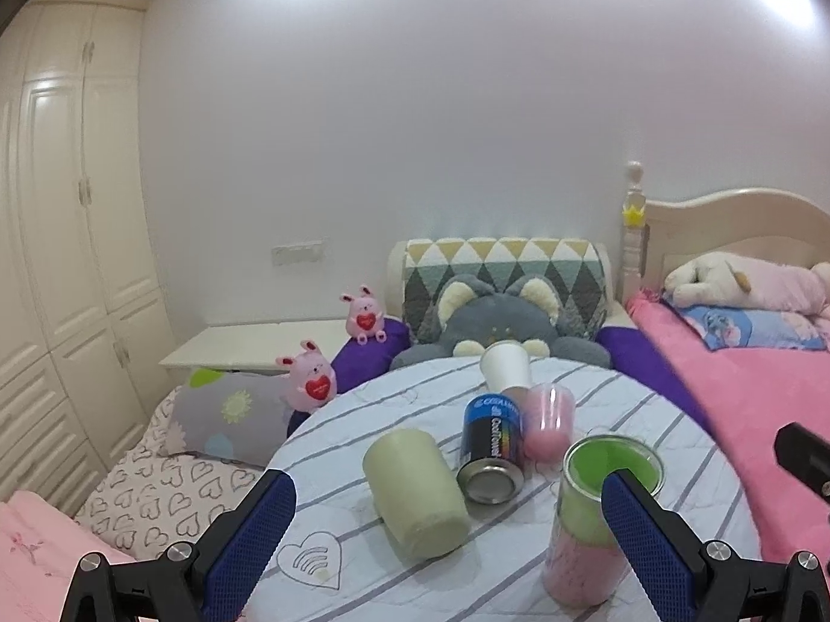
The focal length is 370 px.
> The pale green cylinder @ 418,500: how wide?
Something like 2.9 in.
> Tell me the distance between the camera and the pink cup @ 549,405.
Roughly 15.4 in from the viewpoint.
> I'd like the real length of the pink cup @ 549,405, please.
3.4 in end to end.
